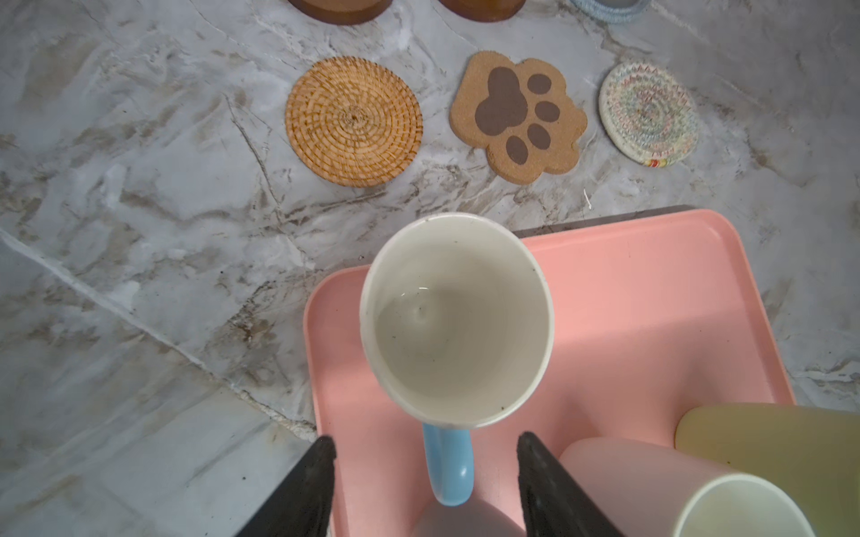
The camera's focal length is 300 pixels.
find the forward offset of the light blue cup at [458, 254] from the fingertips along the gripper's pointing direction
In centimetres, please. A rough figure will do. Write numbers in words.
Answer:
nine centimetres
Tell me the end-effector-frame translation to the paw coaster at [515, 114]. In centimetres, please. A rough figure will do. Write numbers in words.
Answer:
right eight centimetres / up nine centimetres / forward twenty-three centimetres
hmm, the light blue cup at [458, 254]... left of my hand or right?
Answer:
right
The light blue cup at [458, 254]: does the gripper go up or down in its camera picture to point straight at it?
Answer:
up
